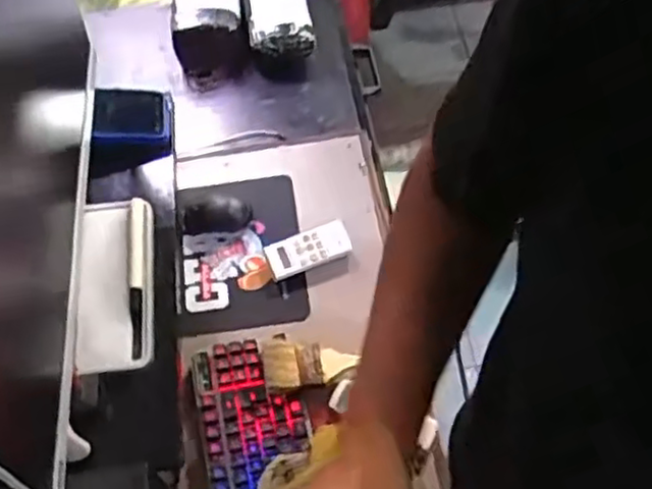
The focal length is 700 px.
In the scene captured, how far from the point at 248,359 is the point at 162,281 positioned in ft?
0.465

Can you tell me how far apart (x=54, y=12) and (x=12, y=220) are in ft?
1.565

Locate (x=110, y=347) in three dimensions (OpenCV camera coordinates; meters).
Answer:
(-0.232, 0.112, 0.750)

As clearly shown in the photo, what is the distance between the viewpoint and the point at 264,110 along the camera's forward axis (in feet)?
4.003

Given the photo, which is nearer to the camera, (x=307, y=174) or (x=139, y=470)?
(x=139, y=470)

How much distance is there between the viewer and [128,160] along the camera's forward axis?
0.880 metres

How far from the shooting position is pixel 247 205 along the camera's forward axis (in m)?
0.998

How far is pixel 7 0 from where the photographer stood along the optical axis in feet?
3.721

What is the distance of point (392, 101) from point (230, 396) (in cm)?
154.1

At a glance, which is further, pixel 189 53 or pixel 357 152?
pixel 189 53

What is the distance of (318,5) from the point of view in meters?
1.258

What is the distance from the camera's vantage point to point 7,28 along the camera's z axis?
3.791 ft

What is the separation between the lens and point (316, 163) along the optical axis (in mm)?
1024

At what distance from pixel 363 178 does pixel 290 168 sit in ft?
0.352

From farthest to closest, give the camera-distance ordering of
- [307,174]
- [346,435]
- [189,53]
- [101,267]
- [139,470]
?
[189,53], [307,174], [101,267], [139,470], [346,435]

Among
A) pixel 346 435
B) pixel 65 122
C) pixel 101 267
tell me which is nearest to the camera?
pixel 346 435

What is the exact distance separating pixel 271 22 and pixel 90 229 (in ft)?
1.899

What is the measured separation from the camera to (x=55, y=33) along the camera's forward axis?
3.987ft

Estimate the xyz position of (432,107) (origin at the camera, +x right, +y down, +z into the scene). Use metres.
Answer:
(0.337, -0.434, 2.235)

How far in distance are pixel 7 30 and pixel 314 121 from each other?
20.99 inches

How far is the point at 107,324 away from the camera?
76.6cm

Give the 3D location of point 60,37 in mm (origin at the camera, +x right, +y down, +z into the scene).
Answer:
(-467, -365, 1224)
